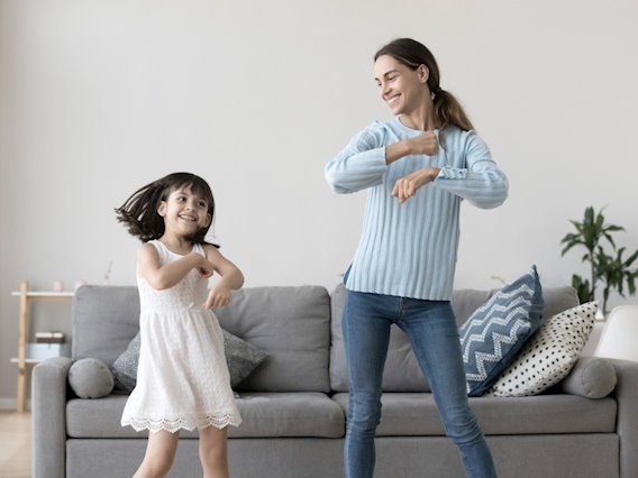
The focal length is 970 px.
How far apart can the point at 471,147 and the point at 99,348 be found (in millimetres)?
1787

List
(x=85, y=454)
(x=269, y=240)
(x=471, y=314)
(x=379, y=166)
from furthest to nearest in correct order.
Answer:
(x=269, y=240), (x=471, y=314), (x=85, y=454), (x=379, y=166)

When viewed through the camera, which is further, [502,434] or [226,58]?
[226,58]

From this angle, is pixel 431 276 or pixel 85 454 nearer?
pixel 431 276

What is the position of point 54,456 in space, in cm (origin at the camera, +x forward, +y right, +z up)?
(323, -88, -73)

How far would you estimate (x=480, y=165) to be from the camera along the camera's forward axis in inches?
98.6

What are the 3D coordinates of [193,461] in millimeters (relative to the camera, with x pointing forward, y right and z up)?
(3244, -418, -745)

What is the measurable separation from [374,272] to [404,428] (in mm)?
982

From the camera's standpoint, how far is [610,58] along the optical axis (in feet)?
20.2

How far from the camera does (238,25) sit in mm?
6079

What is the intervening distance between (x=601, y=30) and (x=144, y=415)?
458cm

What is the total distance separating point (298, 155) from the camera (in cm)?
608

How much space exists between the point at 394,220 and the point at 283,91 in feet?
12.1

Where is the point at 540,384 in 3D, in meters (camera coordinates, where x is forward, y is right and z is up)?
(3.43, 0.78, -0.51)

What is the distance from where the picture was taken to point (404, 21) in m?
6.09

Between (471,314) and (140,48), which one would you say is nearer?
(471,314)

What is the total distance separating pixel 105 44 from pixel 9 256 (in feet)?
4.73

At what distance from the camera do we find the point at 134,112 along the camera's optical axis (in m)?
6.04

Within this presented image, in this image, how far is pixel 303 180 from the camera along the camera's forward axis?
19.9ft

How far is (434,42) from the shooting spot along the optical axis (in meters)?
6.11

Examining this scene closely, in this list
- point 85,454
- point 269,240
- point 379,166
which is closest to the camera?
point 379,166

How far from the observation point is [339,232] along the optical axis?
6.06m

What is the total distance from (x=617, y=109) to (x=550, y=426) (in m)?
3.34
